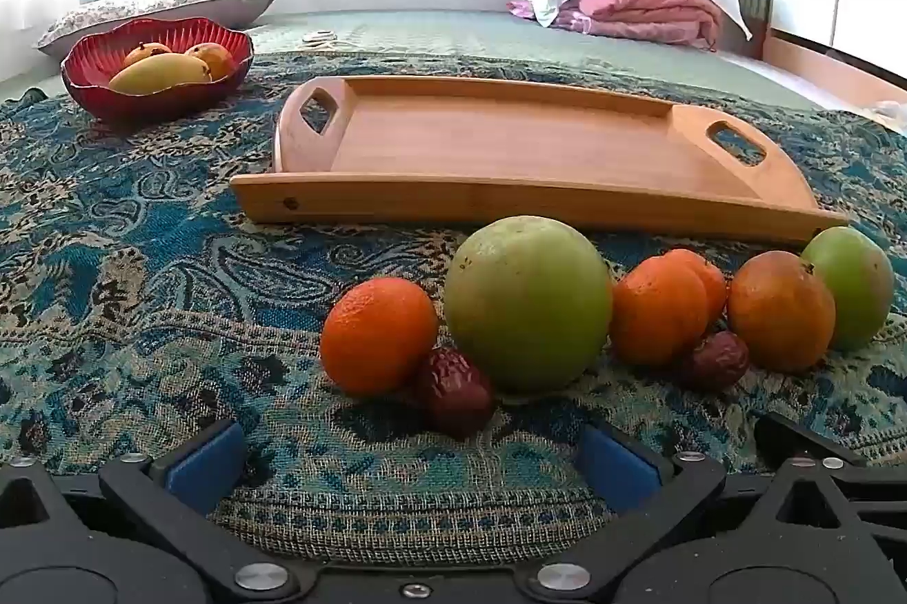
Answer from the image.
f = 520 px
How far away does the blue patterned cloth seen at column 74, row 283 sit from the point where this was shot?
A. 75.9 cm B. 31.6 cm C. 49.0 cm D. 20.4 cm
D. 20.4 cm
To pick up the dark red date seen at column 454, row 391, how wide is it across?
A. 10.3 cm B. 2.6 cm C. 20.4 cm D. 5.2 cm
B. 2.6 cm
closer to camera: the red scalloped bowl seen at column 154, row 105 or the large green fruit seen at column 527, row 303?
A. the red scalloped bowl B. the large green fruit
B. the large green fruit
What's the z-distance of the dark red date seen at column 454, row 391 from the camera?
A. 8.7 cm B. 14.7 cm
B. 14.7 cm
